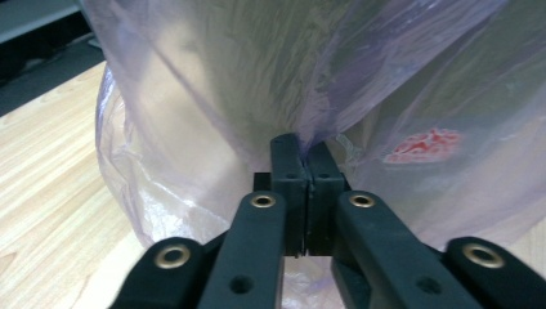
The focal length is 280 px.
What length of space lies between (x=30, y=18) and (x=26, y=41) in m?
0.24

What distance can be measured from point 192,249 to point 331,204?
0.04 m

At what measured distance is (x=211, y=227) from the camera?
7.41 inches

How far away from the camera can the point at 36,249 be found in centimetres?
19.8

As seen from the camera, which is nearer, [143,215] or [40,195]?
[143,215]

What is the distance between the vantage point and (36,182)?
23.9cm

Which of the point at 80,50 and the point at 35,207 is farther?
the point at 80,50

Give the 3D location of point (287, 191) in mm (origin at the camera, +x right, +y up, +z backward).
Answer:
(5, -11, -82)

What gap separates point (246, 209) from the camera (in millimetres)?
70

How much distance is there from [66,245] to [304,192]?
0.663 feet

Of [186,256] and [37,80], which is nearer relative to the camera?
[186,256]

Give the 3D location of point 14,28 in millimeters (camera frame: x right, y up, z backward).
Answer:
(-1311, 639, -1417)

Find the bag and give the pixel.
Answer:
(213, 77)

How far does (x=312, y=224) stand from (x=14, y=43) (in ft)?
7.23

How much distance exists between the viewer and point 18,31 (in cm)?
143.0

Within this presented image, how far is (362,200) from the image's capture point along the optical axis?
7.6 centimetres

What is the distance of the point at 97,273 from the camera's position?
0.18 m

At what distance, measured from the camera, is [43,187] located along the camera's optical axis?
235 millimetres
